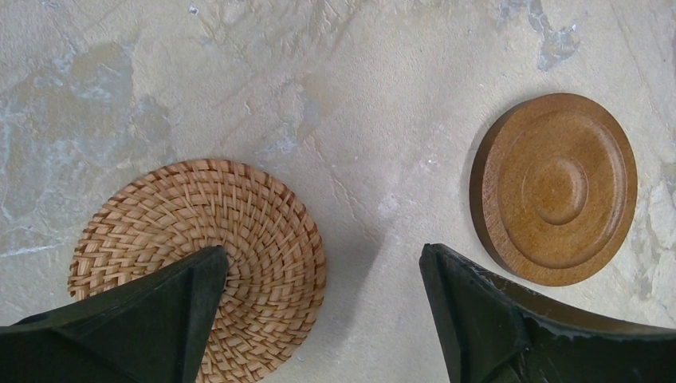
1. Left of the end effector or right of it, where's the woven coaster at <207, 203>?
Left
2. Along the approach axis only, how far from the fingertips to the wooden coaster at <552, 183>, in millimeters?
Roughly 56 millimeters
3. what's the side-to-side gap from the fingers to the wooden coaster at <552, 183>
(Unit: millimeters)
129 millimeters right
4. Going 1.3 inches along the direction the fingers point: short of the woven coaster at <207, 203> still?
No
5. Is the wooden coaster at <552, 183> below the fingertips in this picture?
No
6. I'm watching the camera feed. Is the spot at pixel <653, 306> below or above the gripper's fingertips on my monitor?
Below
